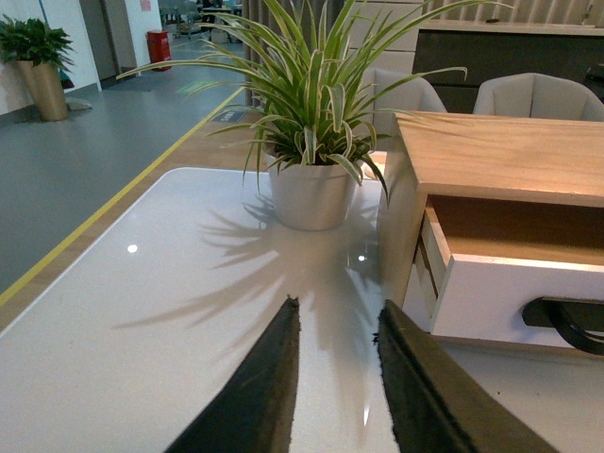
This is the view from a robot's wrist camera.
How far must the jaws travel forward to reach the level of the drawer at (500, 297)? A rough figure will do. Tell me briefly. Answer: Still 14 cm.
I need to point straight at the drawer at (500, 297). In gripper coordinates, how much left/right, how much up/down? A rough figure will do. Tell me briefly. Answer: Go 14 cm to the right and 11 cm down.
